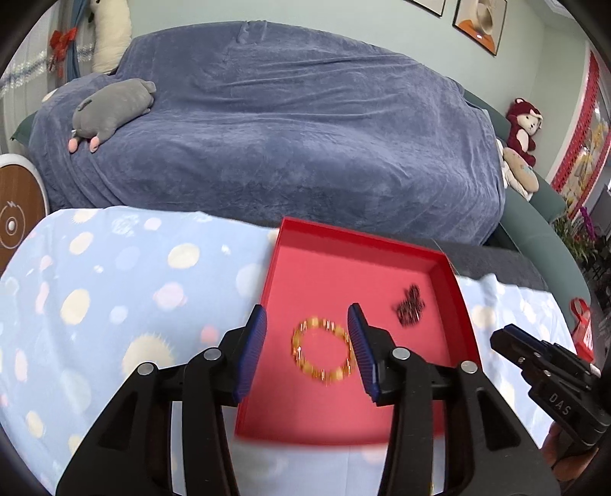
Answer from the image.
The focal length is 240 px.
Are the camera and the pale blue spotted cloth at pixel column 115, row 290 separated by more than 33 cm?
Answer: No.
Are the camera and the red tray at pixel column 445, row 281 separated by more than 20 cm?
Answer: Yes.
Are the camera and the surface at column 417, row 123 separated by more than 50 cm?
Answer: Yes.
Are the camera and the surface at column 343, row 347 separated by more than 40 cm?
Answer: No.
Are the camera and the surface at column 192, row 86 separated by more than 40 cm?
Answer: Yes.
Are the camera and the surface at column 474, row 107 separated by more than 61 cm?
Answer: Yes.
